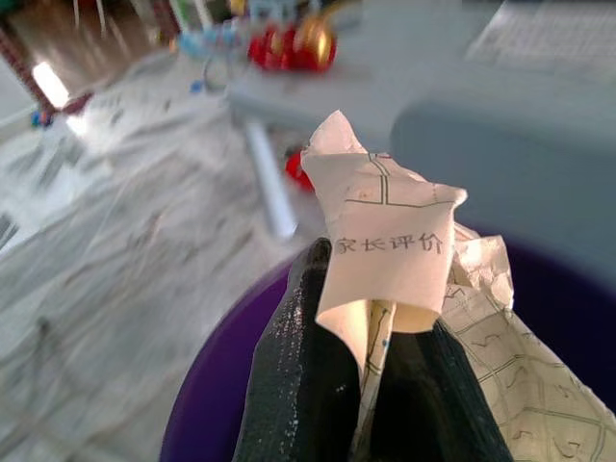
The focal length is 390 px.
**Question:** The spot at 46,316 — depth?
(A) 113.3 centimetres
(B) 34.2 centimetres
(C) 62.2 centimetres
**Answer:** A

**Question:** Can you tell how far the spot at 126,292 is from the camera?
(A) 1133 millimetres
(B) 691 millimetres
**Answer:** A

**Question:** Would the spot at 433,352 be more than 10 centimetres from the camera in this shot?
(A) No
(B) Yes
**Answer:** A

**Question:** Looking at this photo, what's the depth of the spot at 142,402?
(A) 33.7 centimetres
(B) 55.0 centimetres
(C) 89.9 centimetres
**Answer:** C

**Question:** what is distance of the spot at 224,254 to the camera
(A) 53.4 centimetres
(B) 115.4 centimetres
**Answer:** B

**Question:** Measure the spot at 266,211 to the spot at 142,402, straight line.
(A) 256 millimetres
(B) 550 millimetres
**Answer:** B

